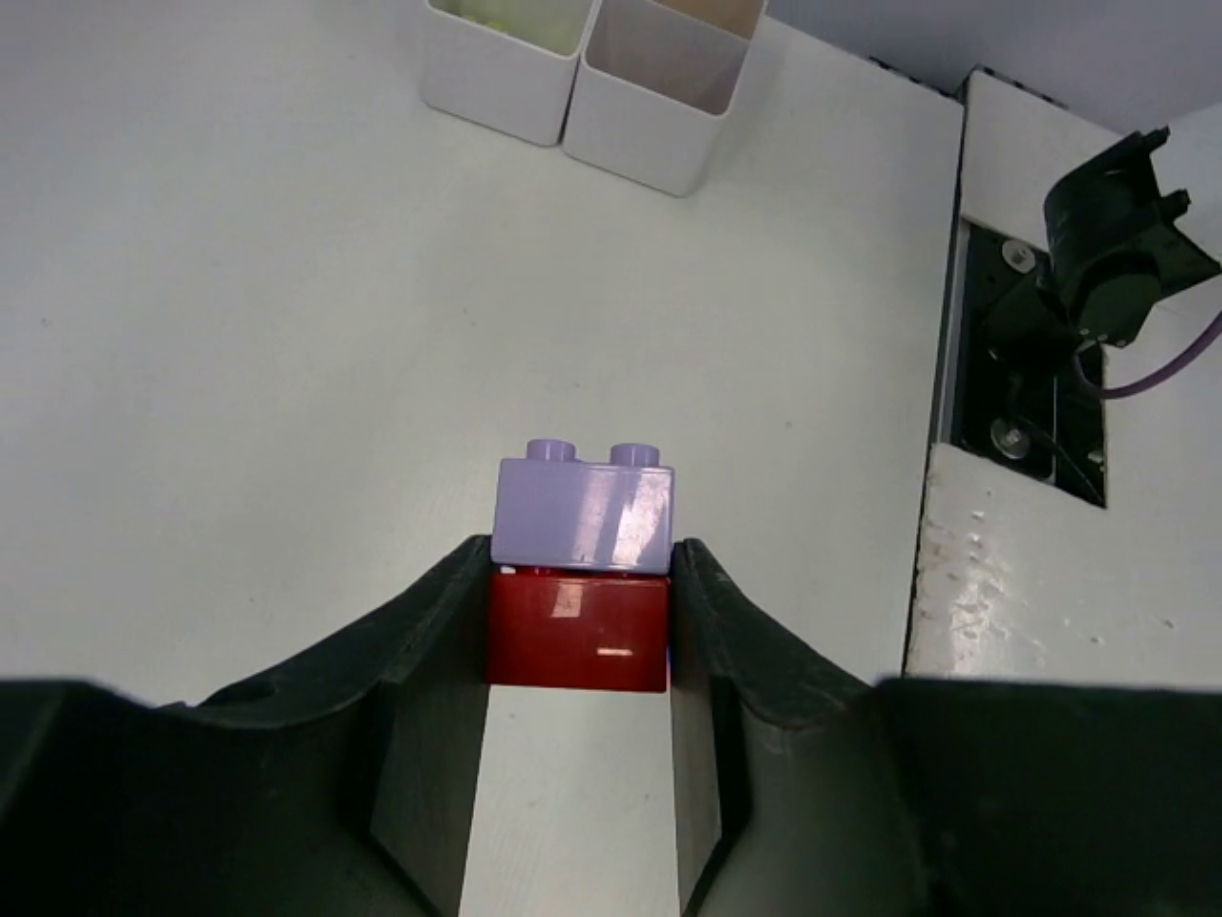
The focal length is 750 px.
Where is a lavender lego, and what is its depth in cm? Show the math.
Pixel: (587, 512)
Edge pixels: (499, 498), (670, 511)
Size in the image = √((670 - 499)² + (511 - 498)²) = 171 px
True size ≈ 3.0 cm
Distance from the camera = focal length × true size / size in the image = 750 × 3.0 / 171 = 13.2 cm
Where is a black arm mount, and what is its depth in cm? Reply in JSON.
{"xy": [1108, 251], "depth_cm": 38.7}
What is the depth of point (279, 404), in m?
0.38
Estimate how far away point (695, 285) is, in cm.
47.4
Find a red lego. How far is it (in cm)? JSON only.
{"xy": [577, 633], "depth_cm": 12.5}
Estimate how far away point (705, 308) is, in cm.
46.8
